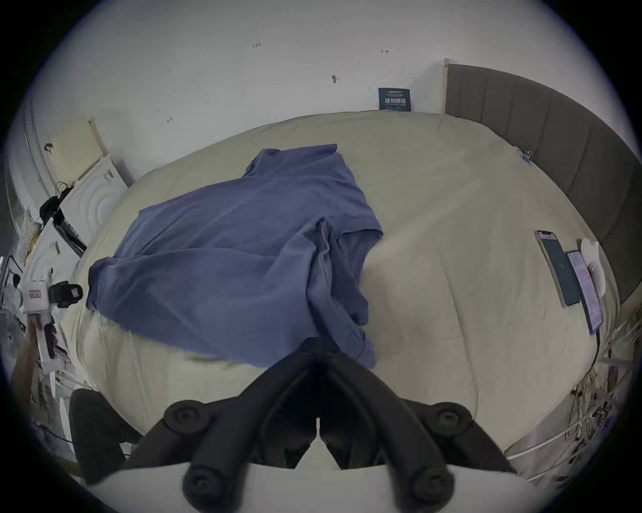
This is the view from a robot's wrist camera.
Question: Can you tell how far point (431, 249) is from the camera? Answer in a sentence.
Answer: I'd say 20.4 centimeters.

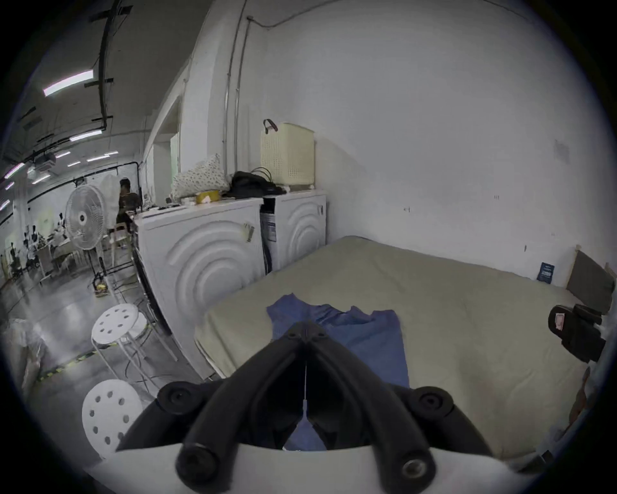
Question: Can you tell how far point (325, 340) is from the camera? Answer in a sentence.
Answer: I'd say 8.6 centimeters.

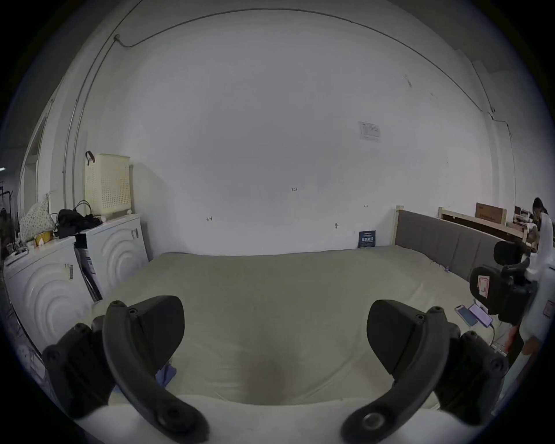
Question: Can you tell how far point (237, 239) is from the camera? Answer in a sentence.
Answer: I'd say 121.5 centimeters.

